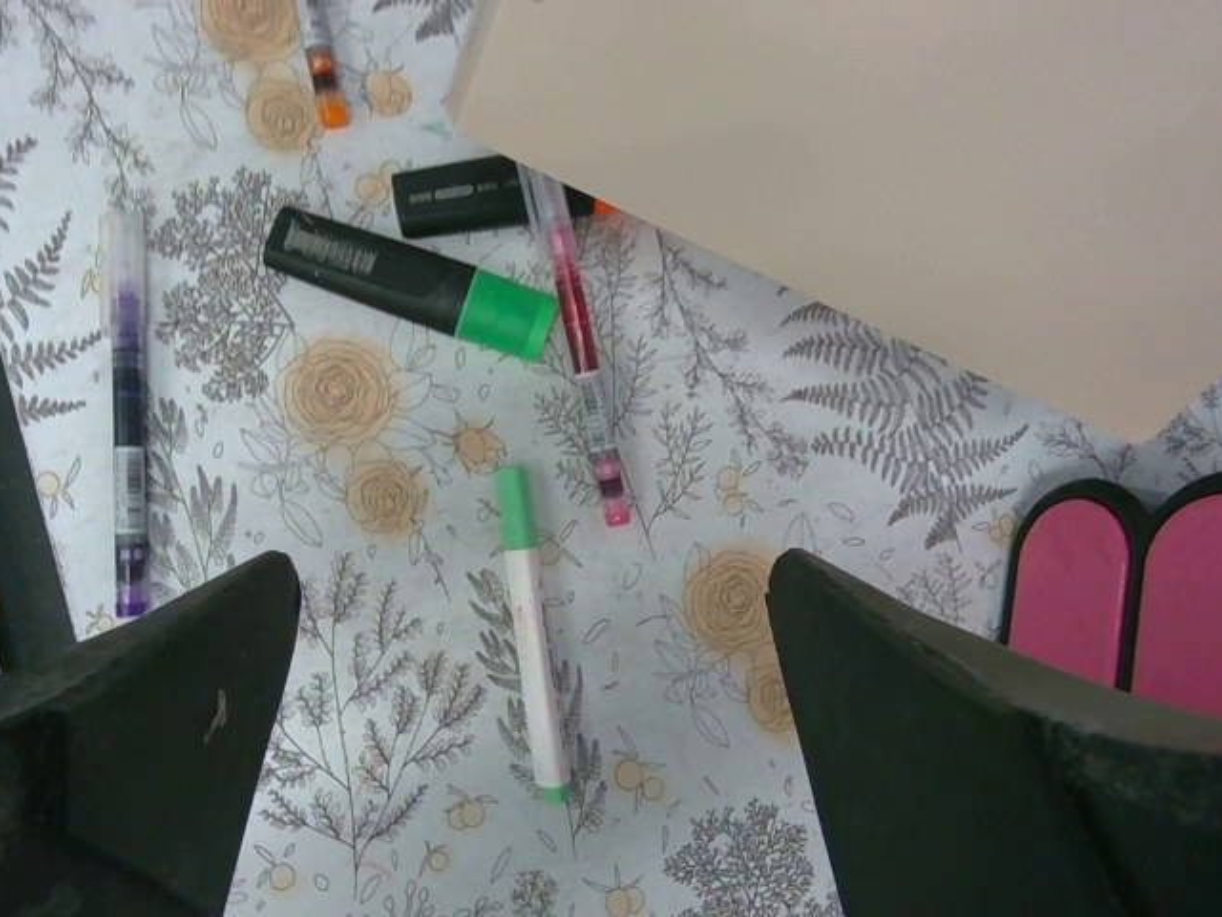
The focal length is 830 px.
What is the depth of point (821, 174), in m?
0.221
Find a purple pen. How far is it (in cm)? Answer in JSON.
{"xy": [121, 224], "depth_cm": 28.4}
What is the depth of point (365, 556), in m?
0.300
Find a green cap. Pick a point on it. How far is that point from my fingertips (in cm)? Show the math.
Where the fingertips would meet: pixel (532, 570), depth ~ 14.9 cm
Green cap: pixel (508, 314), depth ~ 29.7 cm
Forward = object depth - fingertip depth = 29.7 - 14.9 = 14.8 cm
Right of the fingertips ~ -0.9 cm
Down from the fingertips ~ -7.4 cm
Distance = sqrt(forward**2 + right**2 + down**2) = sqrt(14.8**2 + (-0.9)**2 + (-7.4)**2) = 16.6 cm
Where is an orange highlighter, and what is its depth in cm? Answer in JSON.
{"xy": [335, 109], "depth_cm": 30.3}
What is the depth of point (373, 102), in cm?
31.2
